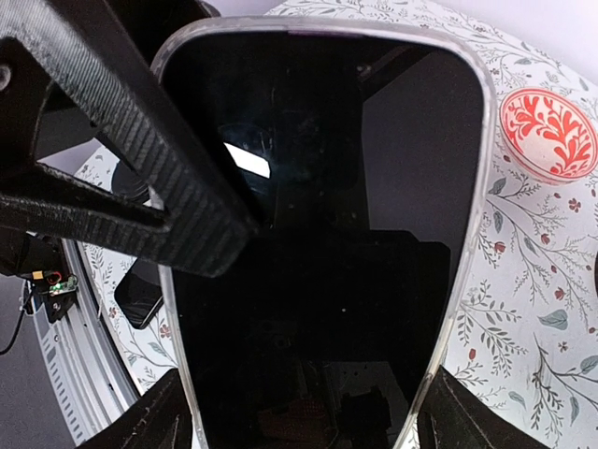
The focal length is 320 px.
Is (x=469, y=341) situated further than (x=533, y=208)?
No

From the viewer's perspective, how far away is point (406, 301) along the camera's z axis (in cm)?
7.1

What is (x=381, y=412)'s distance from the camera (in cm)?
8.2

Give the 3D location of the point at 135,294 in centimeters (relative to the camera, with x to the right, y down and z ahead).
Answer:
(-19.2, 8.4, 33.4)

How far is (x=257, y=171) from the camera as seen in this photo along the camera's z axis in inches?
2.54

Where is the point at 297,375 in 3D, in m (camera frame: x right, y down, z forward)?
(-0.001, 0.041, 0.078)

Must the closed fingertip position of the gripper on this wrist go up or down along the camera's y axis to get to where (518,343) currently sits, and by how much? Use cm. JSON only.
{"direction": "down", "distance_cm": 5.3}

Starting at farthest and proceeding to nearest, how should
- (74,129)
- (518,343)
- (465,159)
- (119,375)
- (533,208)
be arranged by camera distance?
(119,375) → (533,208) → (518,343) → (74,129) → (465,159)

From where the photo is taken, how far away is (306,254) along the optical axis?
0.07 m

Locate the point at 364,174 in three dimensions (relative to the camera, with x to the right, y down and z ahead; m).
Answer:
(0.013, -0.010, 0.064)

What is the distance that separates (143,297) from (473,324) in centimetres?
34.2

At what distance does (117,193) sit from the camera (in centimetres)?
40.7

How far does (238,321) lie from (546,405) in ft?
0.95

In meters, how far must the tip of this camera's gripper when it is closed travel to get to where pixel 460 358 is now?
0.20

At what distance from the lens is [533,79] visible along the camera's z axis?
32.3cm

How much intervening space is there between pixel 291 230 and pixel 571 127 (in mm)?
354

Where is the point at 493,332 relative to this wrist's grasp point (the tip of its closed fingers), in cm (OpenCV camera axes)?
(16.7, 4.3, 13.7)

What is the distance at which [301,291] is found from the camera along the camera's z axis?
7.2cm

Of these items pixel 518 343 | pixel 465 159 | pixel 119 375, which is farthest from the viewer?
pixel 119 375

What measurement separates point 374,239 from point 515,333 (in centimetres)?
25.1

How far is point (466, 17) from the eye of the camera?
1.326 ft

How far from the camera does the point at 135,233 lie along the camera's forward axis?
6.0cm

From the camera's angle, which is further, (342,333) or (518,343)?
(518,343)

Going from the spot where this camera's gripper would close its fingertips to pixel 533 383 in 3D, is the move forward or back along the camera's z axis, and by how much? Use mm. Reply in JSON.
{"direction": "forward", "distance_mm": 106}

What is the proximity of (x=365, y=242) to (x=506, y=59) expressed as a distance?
18.21 inches
